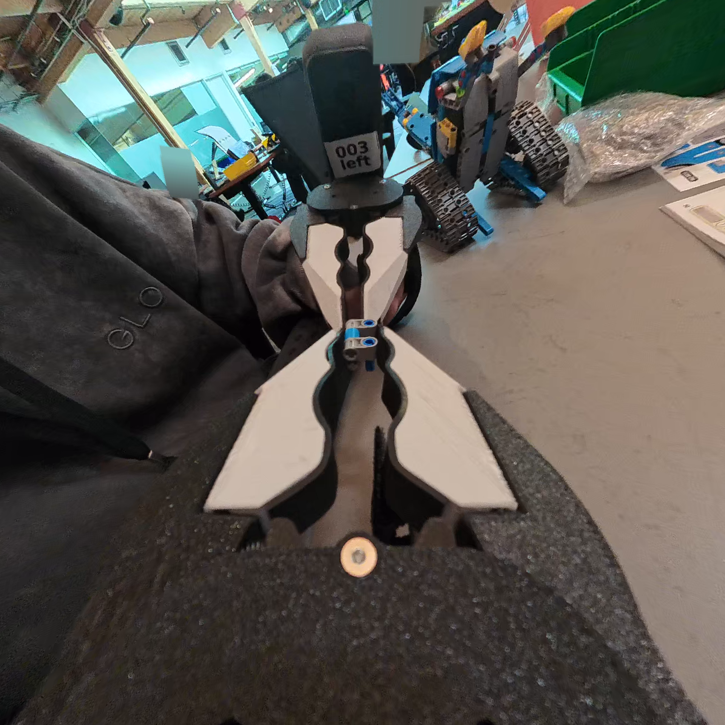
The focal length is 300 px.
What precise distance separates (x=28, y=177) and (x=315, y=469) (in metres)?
0.41

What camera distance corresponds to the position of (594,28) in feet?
1.39

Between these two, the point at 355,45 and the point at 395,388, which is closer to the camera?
the point at 395,388

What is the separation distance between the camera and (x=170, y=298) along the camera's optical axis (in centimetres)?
35.6

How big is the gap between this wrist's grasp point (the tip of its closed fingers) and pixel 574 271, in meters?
0.21

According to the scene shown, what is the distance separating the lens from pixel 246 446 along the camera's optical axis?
0.08m

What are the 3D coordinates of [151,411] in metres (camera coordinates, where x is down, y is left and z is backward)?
(0.051, 0.220, -0.317)

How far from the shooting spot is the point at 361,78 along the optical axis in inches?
7.11

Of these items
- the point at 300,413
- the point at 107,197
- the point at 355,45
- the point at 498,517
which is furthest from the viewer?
the point at 107,197

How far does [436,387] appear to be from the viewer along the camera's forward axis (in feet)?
0.31

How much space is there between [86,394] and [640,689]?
14.27 inches

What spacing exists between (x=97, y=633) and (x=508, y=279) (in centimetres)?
31.8

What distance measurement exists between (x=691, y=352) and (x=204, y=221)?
0.50 m

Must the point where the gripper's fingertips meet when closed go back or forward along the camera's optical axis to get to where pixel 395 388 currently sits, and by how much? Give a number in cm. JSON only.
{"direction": "back", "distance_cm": 5.3}

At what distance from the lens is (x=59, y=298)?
0.28 meters

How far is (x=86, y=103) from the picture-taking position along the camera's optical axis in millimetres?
4443

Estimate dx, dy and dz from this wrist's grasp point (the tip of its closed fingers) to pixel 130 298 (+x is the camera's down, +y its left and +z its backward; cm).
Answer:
(-5.2, 24.4, -16.9)

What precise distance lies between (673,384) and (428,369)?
162mm

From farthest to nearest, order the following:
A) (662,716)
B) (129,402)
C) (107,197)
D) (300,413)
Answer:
1. (107,197)
2. (129,402)
3. (300,413)
4. (662,716)

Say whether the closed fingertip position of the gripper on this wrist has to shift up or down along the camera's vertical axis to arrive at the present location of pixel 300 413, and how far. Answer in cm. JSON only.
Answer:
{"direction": "down", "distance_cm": 3.0}

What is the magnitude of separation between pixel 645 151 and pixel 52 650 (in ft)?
1.90

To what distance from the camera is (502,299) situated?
0.27 meters

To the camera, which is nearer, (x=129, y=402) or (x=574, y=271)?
(x=574, y=271)

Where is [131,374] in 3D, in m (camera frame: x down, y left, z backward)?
(0.012, 0.233, -0.307)

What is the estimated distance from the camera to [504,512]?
6.3 centimetres

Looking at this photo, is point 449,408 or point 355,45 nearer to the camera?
point 449,408

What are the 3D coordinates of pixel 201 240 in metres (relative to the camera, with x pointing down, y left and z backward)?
(-0.161, 0.212, -0.402)
